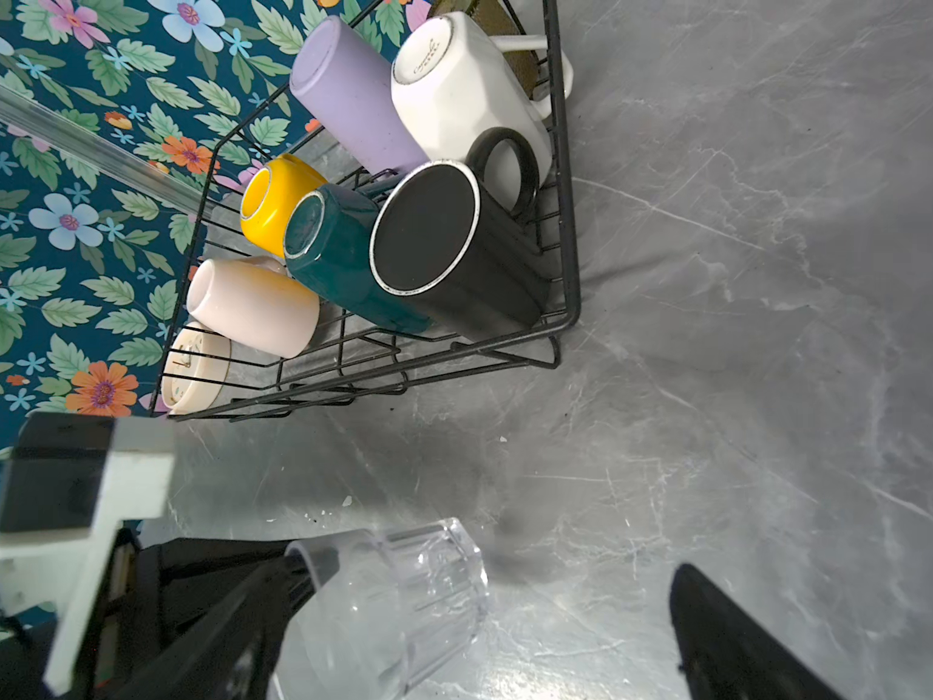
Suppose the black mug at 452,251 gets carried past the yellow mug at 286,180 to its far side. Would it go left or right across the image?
left
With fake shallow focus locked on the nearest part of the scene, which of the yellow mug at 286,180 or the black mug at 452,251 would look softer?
the yellow mug
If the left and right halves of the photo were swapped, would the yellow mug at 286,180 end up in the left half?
no
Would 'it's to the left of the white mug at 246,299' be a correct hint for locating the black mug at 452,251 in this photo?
no
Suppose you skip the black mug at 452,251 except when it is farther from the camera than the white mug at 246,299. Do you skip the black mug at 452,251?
yes
